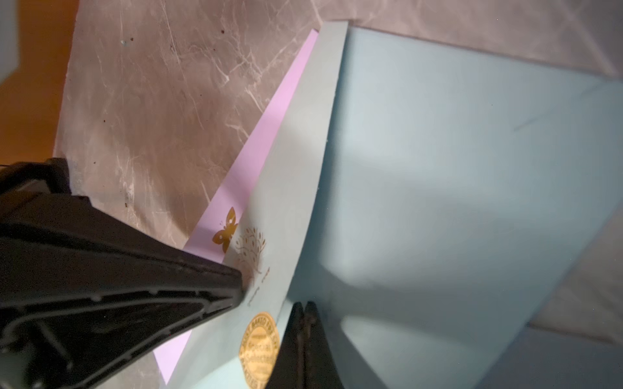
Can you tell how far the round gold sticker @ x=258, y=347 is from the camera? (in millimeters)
about 105 mm
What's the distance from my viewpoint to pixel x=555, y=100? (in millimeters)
about 64 mm
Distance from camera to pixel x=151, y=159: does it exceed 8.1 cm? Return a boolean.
true
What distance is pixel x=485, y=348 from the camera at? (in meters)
about 0.068 m
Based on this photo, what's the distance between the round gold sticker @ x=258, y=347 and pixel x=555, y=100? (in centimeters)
about 14.1 cm
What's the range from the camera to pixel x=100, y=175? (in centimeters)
about 26.2 cm
